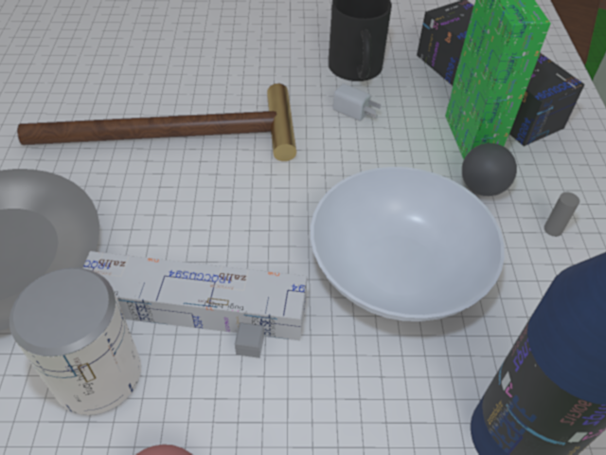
Prompt: Could you work out the distance between the cylinder at <561, 214> and the hammer at <176, 126>? In millimetres, please. Digits only.
Response: 424

Prompt: The cylinder at <561, 214> — depth? In millimetres, please. Digits only.
Response: 596

Prompt: i need the depth for the box at <204, 294>
In millimetres, please. Digits only.
Response: 520

Prompt: Tell me the distance from the viewpoint to the hammer at <176, 126>. In millimetres, please. Digits only.
Response: 685

